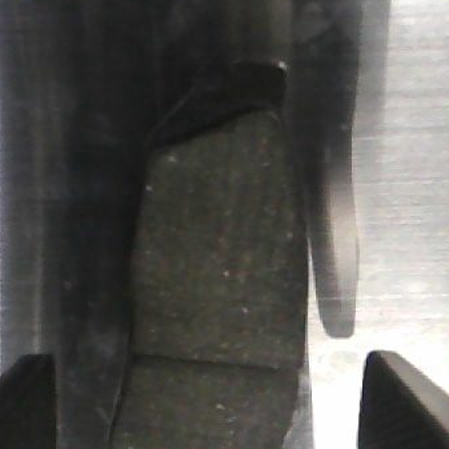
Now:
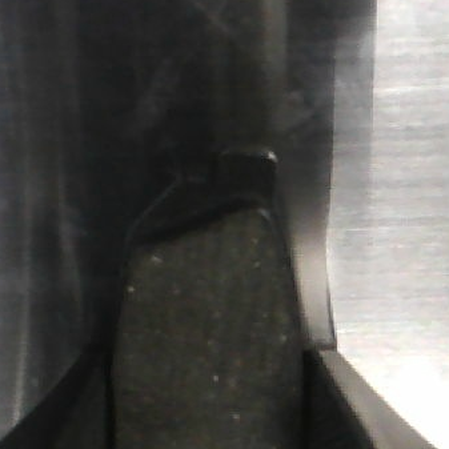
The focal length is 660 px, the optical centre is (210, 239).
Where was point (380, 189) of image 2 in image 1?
[393, 99]
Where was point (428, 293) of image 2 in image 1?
[437, 201]
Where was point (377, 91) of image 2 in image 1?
[393, 2]
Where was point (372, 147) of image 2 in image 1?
[387, 57]
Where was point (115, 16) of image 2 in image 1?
out of view
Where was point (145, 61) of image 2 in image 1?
out of view
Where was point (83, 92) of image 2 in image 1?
[113, 3]
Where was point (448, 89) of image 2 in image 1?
out of view
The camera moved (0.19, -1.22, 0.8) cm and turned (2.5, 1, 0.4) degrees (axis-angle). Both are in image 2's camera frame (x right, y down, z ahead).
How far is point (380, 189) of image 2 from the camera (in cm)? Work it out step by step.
Same point in image 1: (393, 99)
Lens distortion: small
Corrected for the turn = (393, 99) rotated by (-2.5, -1, -0.4) degrees = (378, 128)
Disparity in y = 128 - 189 = -61 px
Pixels from centre = 128 - 239 = -111 px
Depth = (focal length * move down - pixels from centre * move ahead) / disparity = (660 * (-1.22) - (-111) * 0.8) / (-61) = (-805.2 - (-88.8)) / (-61) = -716.4 / (-61) = 11.7 cm
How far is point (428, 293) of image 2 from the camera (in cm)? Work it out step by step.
Same point in image 1: (437, 201)
Lens distortion: small
Corrected for the turn = (437, 201) rotated by (-2.5, -1, -0.4) degrees = (424, 228)
Disparity in y = 228 - 293 = -65 px
Pixels from centre = 228 - 239 = -11 px
Depth = (focal length * move down - pixels from centre * move ahead) / disparity = (660 * (-1.22) - (-11) * 0.8) / (-65) = (-805.2 - (-8.8)) / (-65) = -796.4 / (-65) = 12.3 cm
